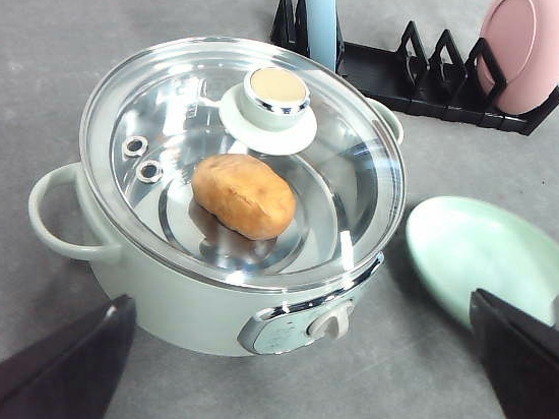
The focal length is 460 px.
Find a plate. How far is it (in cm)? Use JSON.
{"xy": [470, 244], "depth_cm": 51.1}
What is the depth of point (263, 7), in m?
0.719
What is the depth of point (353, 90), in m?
0.422
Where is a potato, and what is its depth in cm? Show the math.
Pixel: (237, 187)
Endpoints: (201, 161), (286, 225)
Size in pixels = sqrt((286 - 201)**2 + (225 - 161)**2) = 106 px
Actual size ~ 9.1 cm
Depth = focal length * actual size / size in pixels = 460 * 9.1 / 106 = 39.5 cm
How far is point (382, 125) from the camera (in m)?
0.411
